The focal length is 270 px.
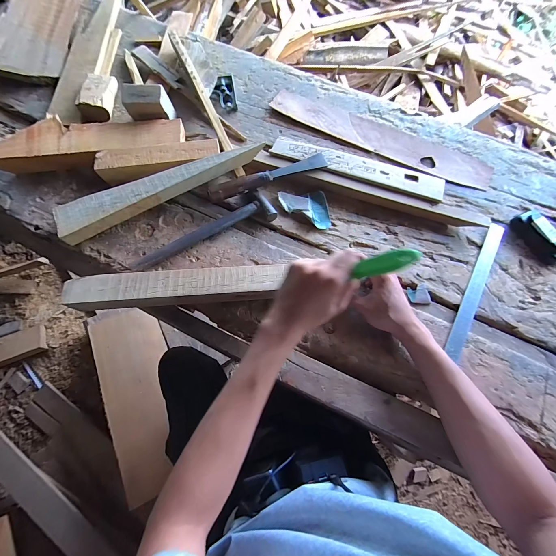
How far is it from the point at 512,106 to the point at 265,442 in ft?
6.417

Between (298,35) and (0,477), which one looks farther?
(298,35)

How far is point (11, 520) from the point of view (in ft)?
2.702

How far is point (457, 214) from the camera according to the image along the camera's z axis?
496mm

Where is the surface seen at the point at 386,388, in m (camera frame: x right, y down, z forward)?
(0.173, 0.175, 0.422)

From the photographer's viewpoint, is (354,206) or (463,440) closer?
(463,440)

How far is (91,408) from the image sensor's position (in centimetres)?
101.5

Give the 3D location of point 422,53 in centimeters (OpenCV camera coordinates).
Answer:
(64.9, -100.6, 119.4)

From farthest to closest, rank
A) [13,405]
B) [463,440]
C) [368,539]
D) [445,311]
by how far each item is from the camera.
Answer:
1. [13,405]
2. [445,311]
3. [463,440]
4. [368,539]

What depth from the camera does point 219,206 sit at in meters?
0.527

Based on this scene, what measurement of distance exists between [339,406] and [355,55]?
1.494 m

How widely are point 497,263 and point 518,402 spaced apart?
0.779 feet

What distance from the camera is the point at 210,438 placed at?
1.009 feet

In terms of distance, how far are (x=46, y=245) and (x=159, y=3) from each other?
52.55 inches

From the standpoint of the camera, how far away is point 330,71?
4.001ft

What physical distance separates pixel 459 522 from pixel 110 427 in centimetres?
119.8

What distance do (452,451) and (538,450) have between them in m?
0.144

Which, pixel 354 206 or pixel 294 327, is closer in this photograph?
pixel 294 327

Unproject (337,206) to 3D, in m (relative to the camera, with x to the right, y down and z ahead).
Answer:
(0.120, -0.143, 0.532)

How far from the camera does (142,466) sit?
0.829m

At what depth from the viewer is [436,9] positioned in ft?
4.603

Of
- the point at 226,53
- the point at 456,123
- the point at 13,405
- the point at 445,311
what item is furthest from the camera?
the point at 456,123

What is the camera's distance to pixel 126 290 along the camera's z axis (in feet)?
1.325
